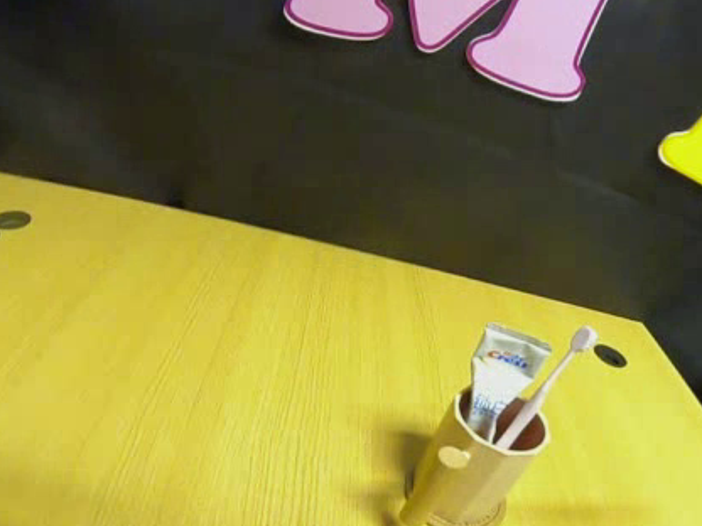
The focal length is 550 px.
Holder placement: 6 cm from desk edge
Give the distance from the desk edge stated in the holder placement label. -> The label states 6 cm from the desk edge.
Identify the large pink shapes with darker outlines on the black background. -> They look like parts of cut-out decorative letters.
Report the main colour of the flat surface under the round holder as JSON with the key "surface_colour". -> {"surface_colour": "yellow"}
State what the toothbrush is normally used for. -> It is normally used for cleaning teeth.
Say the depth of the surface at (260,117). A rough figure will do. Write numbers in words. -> Sixty-two centimetres
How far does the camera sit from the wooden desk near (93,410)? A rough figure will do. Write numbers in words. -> Thirty-eight centimetres
